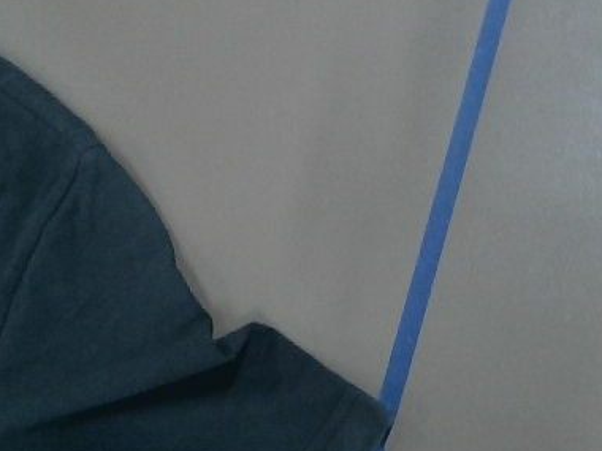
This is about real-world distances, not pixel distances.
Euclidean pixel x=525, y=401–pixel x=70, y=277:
21.9 cm
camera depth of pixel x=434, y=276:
32.5 cm
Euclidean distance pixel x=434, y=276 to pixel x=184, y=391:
12.6 cm
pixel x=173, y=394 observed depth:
33.9 cm
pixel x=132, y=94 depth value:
38.8 cm
